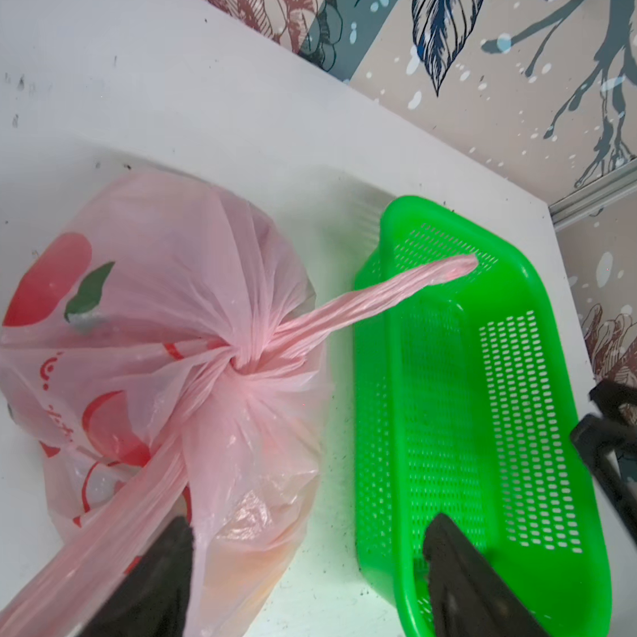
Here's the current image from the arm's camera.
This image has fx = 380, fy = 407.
**Is the green basket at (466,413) sitting left or right of the fingertips?**
right

**lateral offset of the plastic bag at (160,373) from the gripper fingers? (Unit: cm) Round it. Say it as you would aloud.**
seven centimetres to the left

**Distance the end effector must still advance to come level with the plastic bag? (Unit: cm) Round it. Say it as you would aloud.**
eight centimetres

**Along the approach vector, what's the offset from the TCP to the green basket? (Unit: cm) Round it. Say it as you would aloud.**
thirty-one centimetres

